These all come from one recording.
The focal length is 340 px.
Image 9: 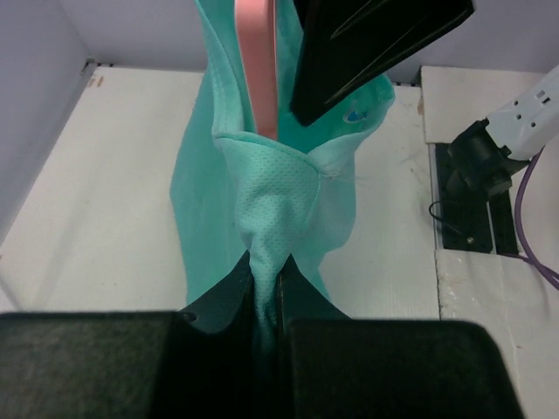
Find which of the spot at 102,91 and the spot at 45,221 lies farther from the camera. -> The spot at 102,91.
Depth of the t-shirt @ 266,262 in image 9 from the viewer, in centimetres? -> 10.7 centimetres.
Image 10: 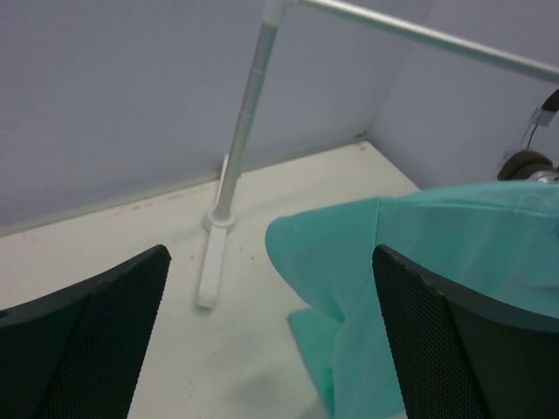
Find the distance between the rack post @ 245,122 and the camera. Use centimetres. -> 49.5 centimetres.
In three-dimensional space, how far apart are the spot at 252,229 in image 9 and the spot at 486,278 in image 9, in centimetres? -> 50.7 centimetres.
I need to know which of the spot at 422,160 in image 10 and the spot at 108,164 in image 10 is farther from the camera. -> The spot at 422,160 in image 10.
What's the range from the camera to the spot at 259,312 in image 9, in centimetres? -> 10.0 centimetres.
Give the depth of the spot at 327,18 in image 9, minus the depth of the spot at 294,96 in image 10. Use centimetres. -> -64.1 centimetres.
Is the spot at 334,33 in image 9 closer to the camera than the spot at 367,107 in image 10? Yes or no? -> Yes.
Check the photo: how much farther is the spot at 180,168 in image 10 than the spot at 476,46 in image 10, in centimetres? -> 30.4 centimetres.
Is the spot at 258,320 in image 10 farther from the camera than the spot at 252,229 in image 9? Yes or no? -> Yes.
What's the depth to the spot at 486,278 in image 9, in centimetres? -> 49.9 centimetres.
